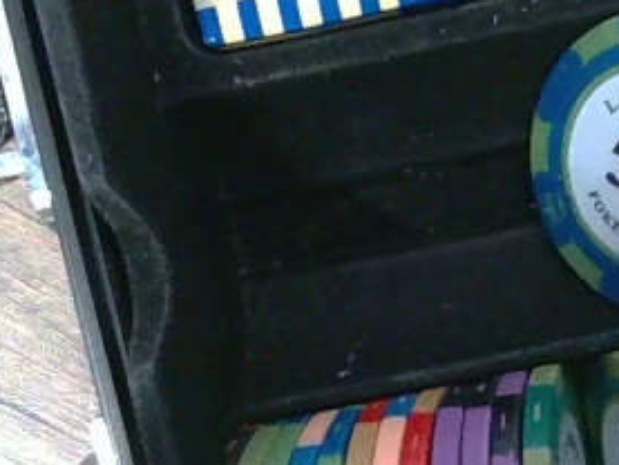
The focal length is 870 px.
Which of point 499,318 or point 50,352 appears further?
point 50,352

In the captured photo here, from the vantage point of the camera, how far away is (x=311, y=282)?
13.2 cm

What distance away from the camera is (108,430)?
0.363ft

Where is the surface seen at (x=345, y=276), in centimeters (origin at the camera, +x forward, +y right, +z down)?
(13.2, 0.6, 0.7)

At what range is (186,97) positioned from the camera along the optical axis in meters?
0.115

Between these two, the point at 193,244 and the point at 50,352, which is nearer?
the point at 193,244

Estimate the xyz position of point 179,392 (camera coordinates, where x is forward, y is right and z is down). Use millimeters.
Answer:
(107, -15, 19)

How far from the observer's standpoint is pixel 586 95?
4.48 inches

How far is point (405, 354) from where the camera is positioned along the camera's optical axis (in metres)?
0.120

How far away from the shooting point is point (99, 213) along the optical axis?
0.358 feet

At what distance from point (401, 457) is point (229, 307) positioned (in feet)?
0.117

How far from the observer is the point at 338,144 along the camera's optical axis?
0.416 feet

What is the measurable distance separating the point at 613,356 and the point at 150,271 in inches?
2.36

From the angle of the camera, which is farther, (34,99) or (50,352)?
(50,352)

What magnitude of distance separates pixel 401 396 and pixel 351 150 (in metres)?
0.036

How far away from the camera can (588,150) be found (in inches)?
4.54

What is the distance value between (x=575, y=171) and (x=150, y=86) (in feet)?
0.190

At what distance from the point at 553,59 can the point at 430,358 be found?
0.044 metres

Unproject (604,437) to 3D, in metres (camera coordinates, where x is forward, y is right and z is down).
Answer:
(0.111, 0.039, 0.027)

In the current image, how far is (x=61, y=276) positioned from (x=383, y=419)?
0.062 meters

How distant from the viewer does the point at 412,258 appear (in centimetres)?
13.1
